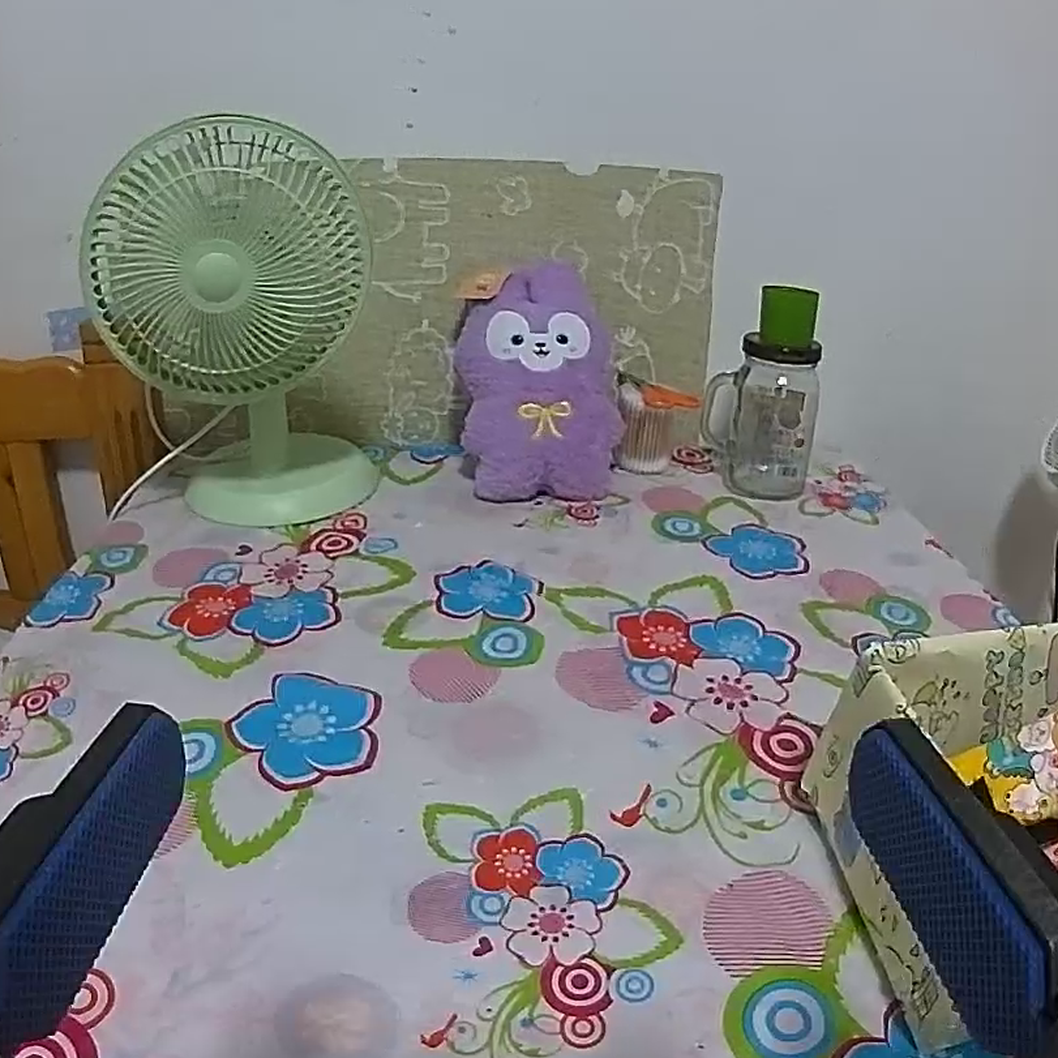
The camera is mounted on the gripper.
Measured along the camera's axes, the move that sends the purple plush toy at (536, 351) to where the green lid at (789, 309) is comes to 8 in to the right, 1 in up and 1 in back.
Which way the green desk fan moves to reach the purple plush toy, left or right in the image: right.
